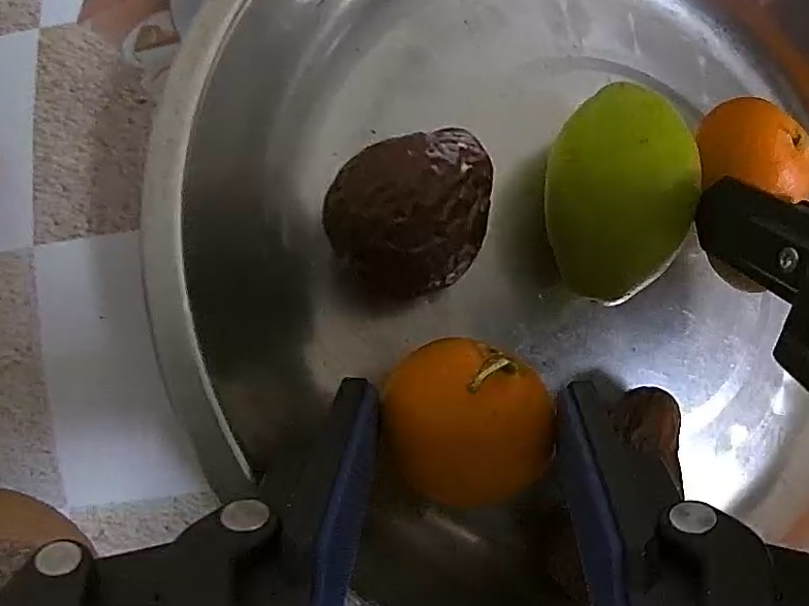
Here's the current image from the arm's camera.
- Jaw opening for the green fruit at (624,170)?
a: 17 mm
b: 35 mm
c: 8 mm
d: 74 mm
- b
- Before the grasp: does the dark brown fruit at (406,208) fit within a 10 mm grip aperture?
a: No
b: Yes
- a
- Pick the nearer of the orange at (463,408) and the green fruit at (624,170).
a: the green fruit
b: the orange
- b
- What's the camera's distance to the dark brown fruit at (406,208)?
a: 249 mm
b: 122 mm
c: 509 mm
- b
